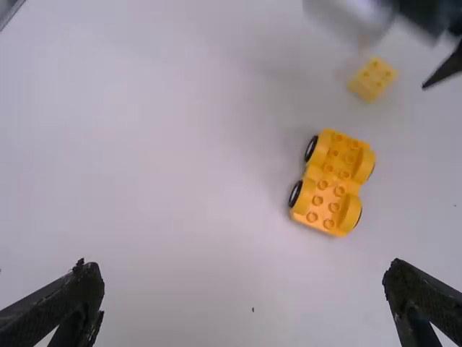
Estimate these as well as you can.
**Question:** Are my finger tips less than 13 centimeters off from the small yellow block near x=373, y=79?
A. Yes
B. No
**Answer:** B.

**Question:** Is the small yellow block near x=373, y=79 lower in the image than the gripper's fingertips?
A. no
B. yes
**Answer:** A.

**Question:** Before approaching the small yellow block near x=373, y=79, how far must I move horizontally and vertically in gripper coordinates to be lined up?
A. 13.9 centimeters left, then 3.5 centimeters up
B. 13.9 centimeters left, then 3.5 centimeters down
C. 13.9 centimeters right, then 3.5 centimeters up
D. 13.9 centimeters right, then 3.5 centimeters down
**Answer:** C.

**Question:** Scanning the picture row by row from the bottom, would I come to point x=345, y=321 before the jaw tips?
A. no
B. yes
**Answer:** B.

